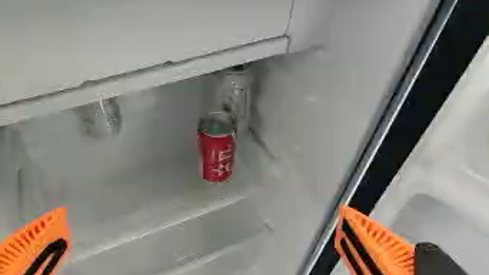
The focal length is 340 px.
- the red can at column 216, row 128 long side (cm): 10.6
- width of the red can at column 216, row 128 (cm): 5.1
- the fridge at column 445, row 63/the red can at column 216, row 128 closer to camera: fridge
